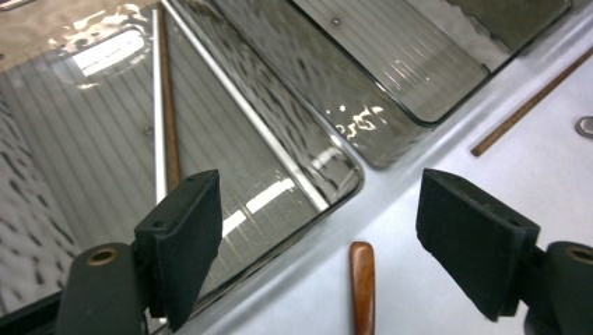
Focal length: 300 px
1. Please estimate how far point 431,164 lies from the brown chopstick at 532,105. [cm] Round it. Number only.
11
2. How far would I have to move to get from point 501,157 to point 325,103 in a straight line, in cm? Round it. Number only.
15
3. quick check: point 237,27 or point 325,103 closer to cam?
point 325,103
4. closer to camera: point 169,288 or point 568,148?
point 169,288
